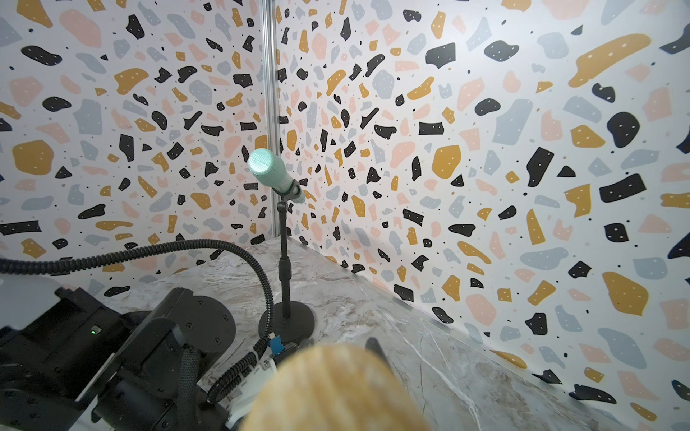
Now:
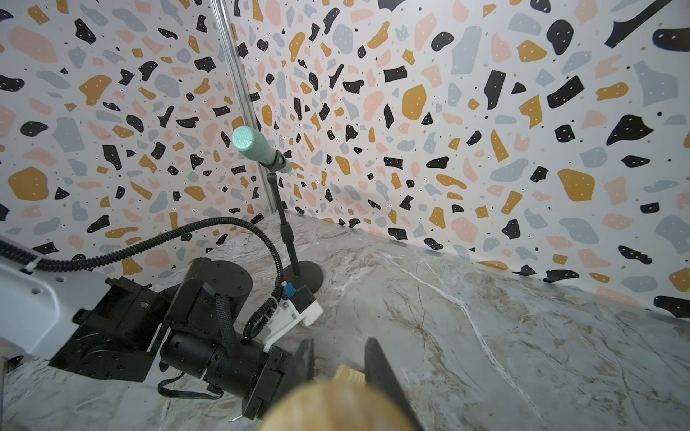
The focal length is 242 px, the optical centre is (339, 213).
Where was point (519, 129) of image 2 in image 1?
[561, 215]
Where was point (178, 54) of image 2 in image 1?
[219, 65]
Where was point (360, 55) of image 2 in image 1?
[398, 103]
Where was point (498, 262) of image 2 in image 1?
[515, 357]
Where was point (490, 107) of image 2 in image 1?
[530, 184]
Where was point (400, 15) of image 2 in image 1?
[446, 73]
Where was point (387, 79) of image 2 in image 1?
[422, 131]
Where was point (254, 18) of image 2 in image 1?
[300, 48]
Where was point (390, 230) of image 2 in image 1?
[396, 287]
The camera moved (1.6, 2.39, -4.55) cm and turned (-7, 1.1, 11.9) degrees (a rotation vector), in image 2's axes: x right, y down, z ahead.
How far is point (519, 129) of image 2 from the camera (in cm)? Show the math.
In image 1: (561, 215)
Lens distortion: small
Without the rotation = (561, 215) rotated by (7, -1.1, -11.9) degrees = (549, 140)
Disparity in x = 549 - 519 = 30 px
Pixels from centre = 549 - 339 = 210 px
Depth = (focal length * move right - pixels from centre * move ahead) / disparity = (242 * 1.6 - 210 * (-4.55)) / 30 = (387.2 - (-955.5)) / 30 = 1342.7 / 30 = 44.8 cm
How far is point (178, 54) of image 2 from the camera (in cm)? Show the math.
In image 1: (219, 65)
Lens distortion: small, but non-square pixels can throw off triangulation
Depth: about 67.8 cm
